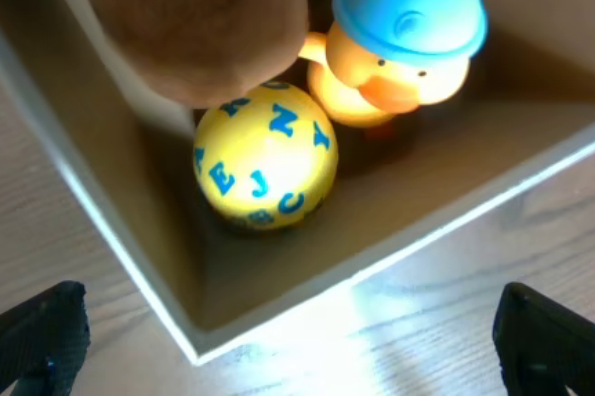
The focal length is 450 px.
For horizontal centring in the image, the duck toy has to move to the left.
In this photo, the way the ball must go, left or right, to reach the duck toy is right.
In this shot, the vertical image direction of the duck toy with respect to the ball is up.
